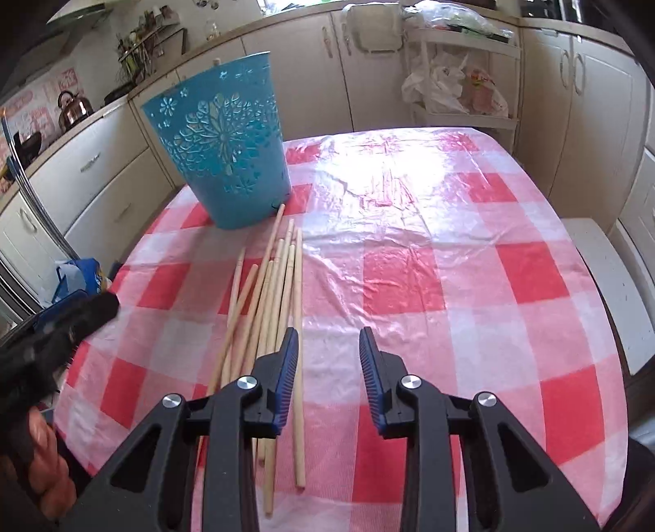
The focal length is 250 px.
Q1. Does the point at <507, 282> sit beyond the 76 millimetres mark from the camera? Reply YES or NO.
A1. YES

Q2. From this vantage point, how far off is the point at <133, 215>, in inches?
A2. 39.5

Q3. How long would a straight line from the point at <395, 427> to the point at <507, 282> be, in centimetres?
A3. 14.1

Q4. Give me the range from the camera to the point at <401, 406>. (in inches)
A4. 2.8

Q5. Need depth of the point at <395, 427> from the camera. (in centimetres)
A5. 6.5

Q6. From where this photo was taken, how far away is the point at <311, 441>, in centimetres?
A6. 11.2

